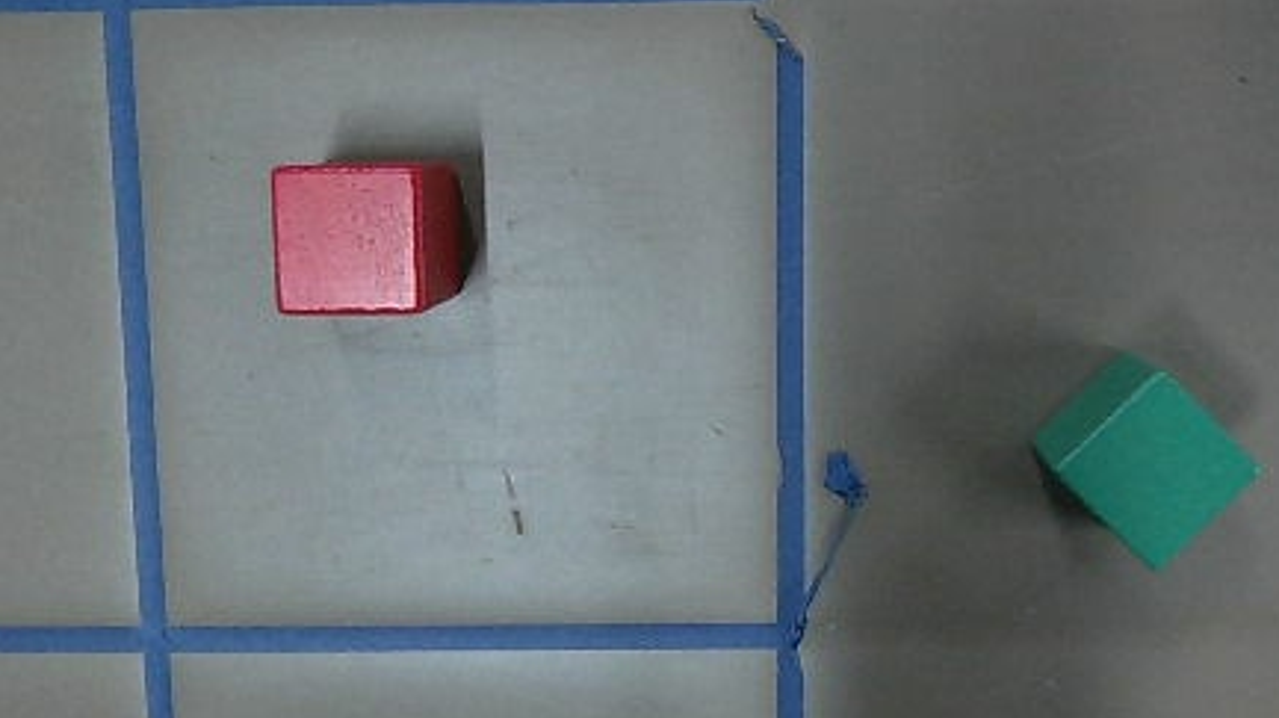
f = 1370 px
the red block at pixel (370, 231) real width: 4.8 cm.
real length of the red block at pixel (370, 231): 6.9 cm.
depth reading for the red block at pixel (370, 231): 44.4 cm.
